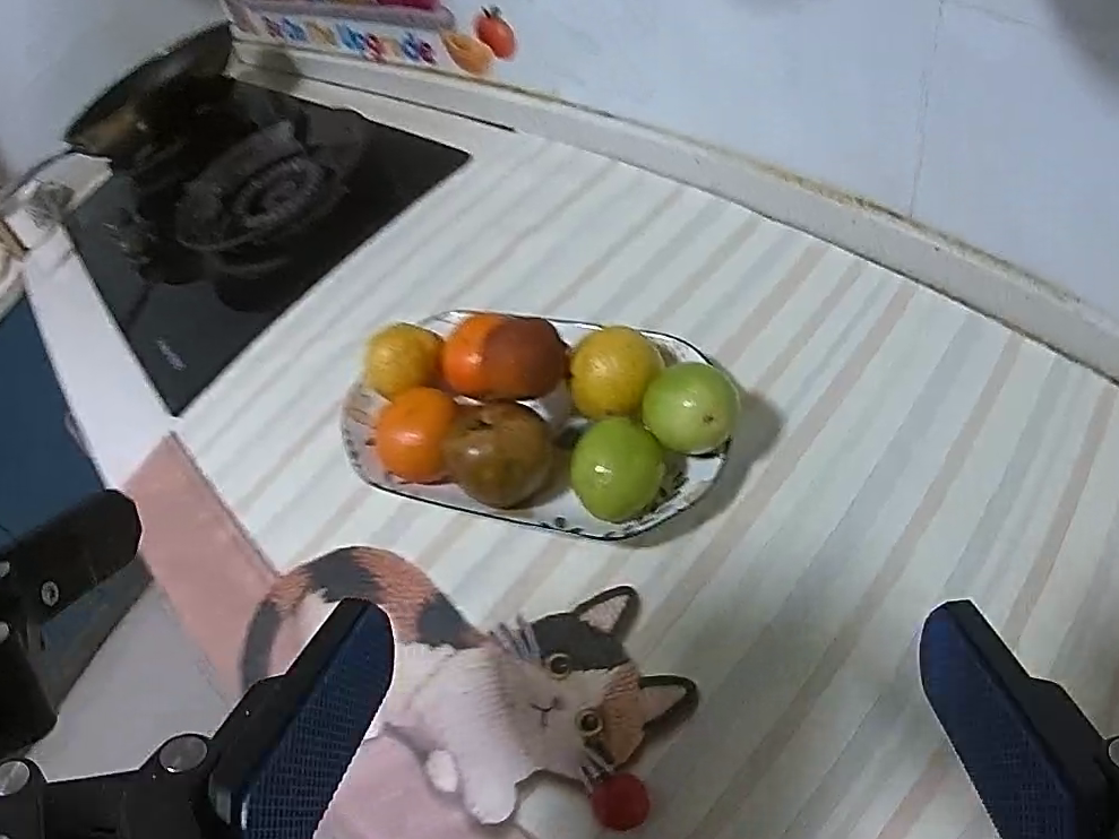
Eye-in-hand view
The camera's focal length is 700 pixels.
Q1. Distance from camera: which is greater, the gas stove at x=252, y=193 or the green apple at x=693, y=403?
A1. gas stove

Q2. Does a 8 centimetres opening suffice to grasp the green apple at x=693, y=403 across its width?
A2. Yes

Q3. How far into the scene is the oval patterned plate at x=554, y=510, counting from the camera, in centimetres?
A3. 43.2

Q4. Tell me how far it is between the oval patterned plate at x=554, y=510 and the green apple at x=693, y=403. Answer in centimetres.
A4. 11.2

